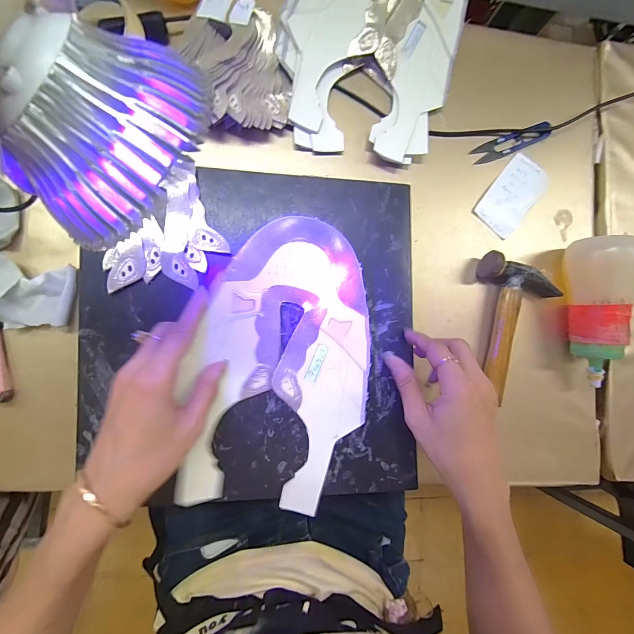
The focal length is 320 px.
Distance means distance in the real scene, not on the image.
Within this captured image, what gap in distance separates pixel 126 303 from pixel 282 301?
13.7 centimetres

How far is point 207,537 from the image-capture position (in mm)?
361

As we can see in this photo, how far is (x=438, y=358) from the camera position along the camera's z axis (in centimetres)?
27.3

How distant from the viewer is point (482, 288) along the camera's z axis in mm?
358

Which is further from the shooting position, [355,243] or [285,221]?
[355,243]

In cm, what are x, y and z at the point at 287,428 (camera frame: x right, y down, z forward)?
(-2.7, 10.4, 30.0)

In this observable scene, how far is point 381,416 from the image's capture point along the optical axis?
312 mm

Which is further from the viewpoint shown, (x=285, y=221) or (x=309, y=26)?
(x=309, y=26)

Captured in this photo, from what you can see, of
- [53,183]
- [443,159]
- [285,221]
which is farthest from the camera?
[443,159]

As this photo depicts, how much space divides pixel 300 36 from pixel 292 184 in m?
0.154

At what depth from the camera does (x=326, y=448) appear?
30.1cm

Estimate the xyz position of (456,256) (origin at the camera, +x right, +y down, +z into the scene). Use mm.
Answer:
(157, -68, 361)

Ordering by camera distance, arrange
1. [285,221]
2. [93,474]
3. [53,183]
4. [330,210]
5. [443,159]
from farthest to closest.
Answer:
[443,159]
[330,210]
[285,221]
[93,474]
[53,183]

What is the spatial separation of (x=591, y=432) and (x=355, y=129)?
436 millimetres

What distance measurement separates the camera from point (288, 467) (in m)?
0.298

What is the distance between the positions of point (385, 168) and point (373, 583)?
0.446 m

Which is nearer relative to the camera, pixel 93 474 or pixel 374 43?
pixel 93 474

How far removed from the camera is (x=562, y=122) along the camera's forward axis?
373mm

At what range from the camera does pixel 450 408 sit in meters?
0.256

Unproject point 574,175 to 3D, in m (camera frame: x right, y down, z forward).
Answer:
(0.308, -0.169, 0.384)

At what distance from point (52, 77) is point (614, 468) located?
552 mm

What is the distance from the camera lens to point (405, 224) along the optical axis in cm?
32.9

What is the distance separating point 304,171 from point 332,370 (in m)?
0.208
